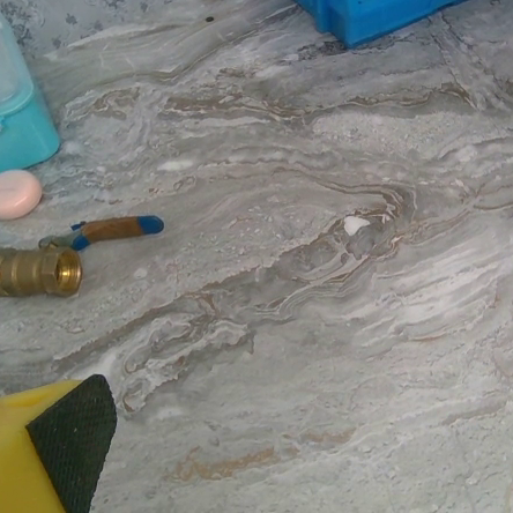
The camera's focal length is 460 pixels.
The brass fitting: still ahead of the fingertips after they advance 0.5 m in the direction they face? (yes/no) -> No
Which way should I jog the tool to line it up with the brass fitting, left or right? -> Left
